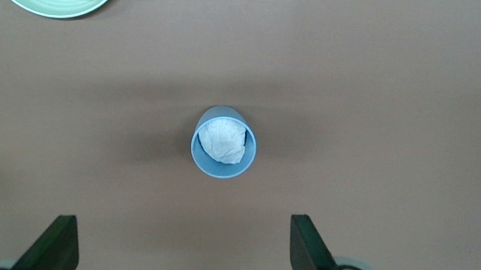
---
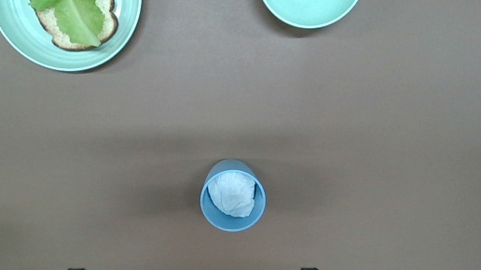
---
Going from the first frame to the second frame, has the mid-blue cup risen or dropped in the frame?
Dropped
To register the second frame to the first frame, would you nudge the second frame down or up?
Up
